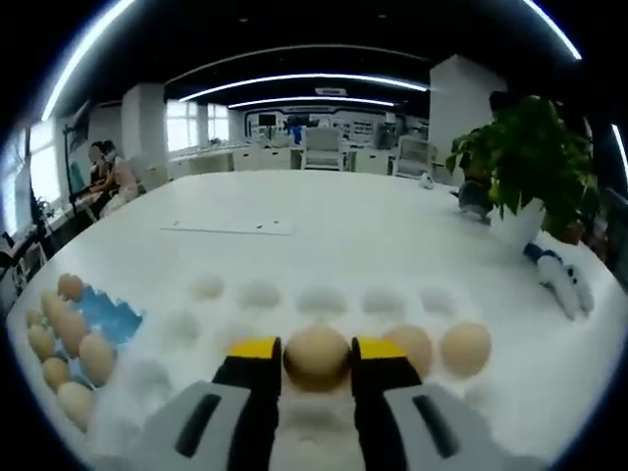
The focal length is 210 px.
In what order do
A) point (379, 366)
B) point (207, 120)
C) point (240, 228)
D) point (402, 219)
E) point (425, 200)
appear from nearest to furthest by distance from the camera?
point (379, 366) < point (240, 228) < point (402, 219) < point (425, 200) < point (207, 120)

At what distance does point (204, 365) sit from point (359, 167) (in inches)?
96.02

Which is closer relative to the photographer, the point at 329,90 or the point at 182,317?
the point at 182,317

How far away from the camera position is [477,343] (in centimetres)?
9.3

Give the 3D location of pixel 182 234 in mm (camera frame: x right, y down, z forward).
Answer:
(-250, -17, 324)

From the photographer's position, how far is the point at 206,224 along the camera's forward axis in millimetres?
357

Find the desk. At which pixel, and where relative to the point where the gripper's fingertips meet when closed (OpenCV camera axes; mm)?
(343,211), offset (45, -120, 289)

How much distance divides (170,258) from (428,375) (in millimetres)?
335

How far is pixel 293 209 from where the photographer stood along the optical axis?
0.421 m

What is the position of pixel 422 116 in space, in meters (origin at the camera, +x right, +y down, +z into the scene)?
(3.252, -3.898, 4.837)

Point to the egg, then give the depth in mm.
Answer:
(316,358), 93 mm

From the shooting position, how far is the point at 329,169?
2276mm

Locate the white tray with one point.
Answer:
[324, 299]

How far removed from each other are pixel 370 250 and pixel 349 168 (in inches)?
91.68

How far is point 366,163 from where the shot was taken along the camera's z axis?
2.228 meters

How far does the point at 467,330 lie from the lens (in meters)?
0.106

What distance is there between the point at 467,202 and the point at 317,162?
6.636 feet

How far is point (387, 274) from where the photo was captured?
9.31 inches

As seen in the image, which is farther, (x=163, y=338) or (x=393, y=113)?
(x=393, y=113)

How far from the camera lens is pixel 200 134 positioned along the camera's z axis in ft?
15.547
